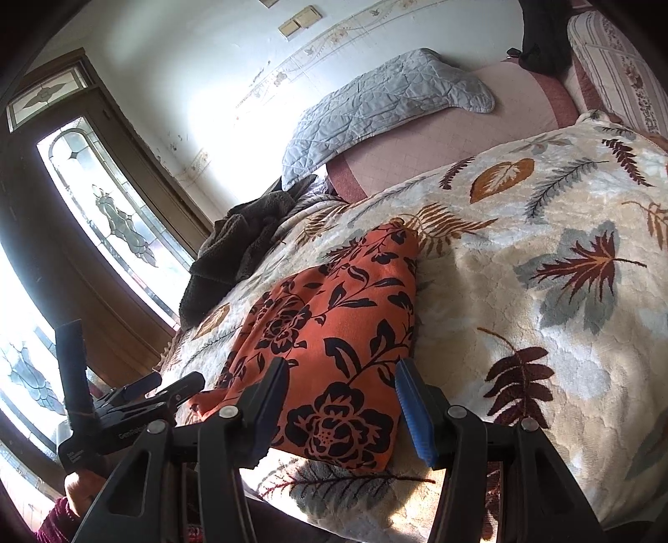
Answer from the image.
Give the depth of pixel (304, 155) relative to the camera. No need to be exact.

651 millimeters

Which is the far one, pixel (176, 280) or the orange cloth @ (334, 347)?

Pixel (176, 280)

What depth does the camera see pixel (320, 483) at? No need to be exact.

184 millimeters

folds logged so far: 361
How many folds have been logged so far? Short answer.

361 folds

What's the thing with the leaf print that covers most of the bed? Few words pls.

A bedspread

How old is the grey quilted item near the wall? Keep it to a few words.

Can't tell from the photo

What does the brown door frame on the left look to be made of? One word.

Wood

